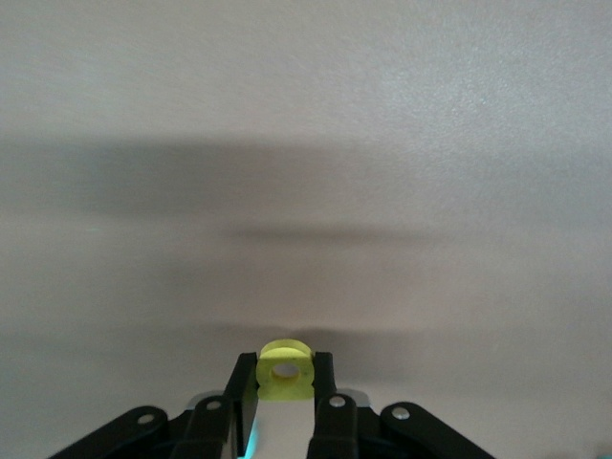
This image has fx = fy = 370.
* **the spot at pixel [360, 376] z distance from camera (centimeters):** 18
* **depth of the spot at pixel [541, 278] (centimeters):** 16
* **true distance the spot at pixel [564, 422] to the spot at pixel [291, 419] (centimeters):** 14
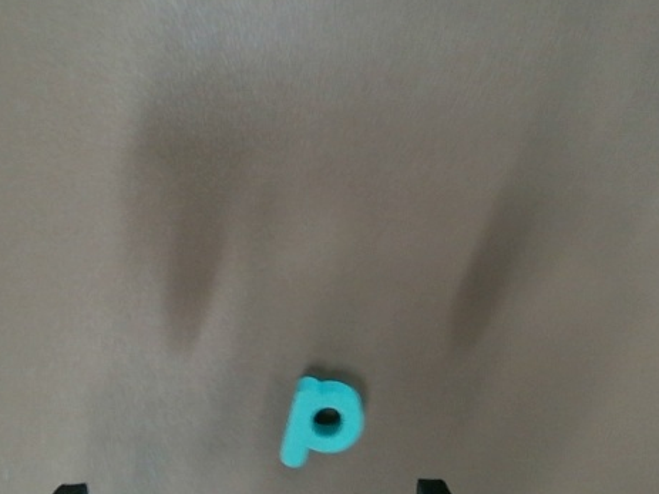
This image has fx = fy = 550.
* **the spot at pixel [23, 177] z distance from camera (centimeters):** 16
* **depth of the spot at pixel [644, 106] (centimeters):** 17
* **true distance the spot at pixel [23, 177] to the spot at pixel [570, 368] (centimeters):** 19
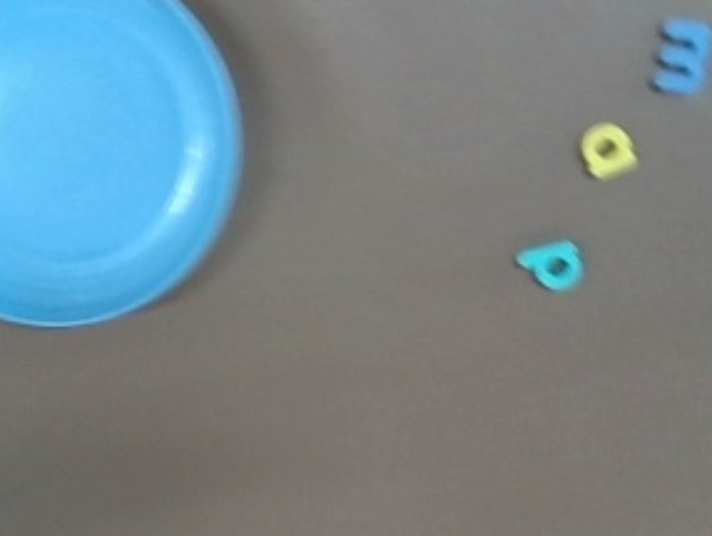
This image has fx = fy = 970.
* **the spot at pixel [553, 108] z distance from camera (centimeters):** 53
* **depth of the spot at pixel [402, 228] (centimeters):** 54
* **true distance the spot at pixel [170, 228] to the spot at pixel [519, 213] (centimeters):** 19
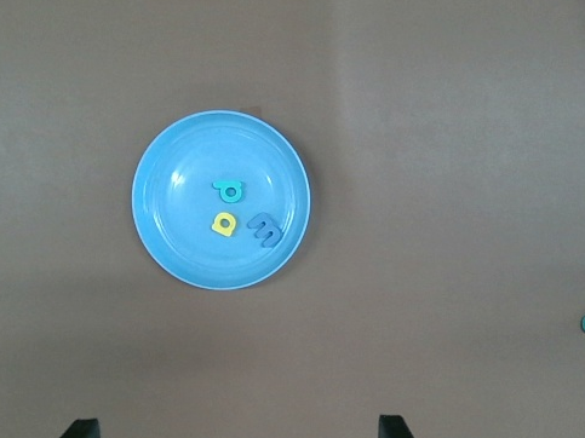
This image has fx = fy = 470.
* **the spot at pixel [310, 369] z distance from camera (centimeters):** 55
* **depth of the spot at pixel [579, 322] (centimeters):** 55
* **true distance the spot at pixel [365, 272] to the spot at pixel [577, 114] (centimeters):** 29
